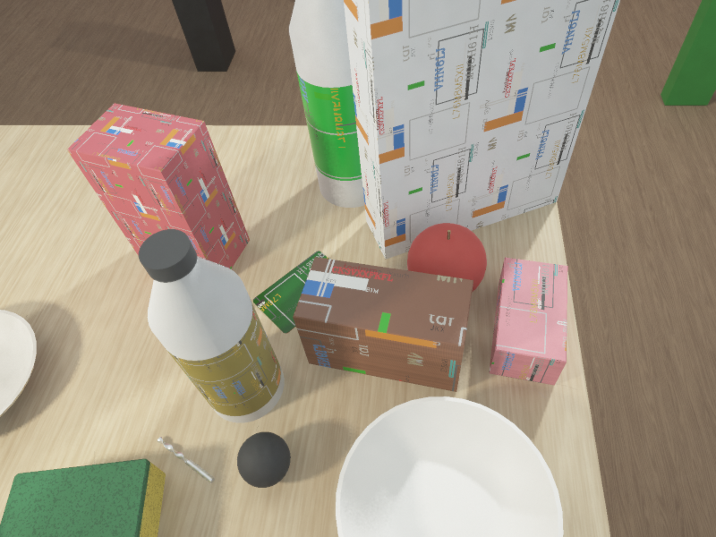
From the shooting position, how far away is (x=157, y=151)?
0.412m

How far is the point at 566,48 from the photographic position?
0.399 metres

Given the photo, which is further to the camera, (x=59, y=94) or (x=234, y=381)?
(x=59, y=94)

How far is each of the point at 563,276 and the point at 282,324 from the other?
25.3 centimetres

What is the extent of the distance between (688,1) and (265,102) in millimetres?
1790

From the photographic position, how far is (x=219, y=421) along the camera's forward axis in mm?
437

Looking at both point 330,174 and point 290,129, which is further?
point 290,129

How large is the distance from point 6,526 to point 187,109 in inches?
73.08

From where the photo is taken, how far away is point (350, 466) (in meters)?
0.374

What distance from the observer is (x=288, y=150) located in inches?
25.05

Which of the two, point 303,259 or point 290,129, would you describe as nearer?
point 303,259

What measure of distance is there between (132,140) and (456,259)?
283 millimetres

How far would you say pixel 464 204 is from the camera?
0.500 meters

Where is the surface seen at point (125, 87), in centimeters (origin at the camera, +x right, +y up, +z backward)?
(-94.2, 73.5, -212.3)

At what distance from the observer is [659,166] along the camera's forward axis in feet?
5.304

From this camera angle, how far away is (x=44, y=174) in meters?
0.647

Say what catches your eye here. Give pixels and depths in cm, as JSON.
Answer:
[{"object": "bottle", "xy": [210, 328], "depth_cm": 32.8}, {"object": "ball", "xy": [263, 459], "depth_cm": 37.6}, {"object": "box", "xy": [385, 322], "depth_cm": 38.8}]

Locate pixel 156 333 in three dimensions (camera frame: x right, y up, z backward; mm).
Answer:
(-129, -41, -334)
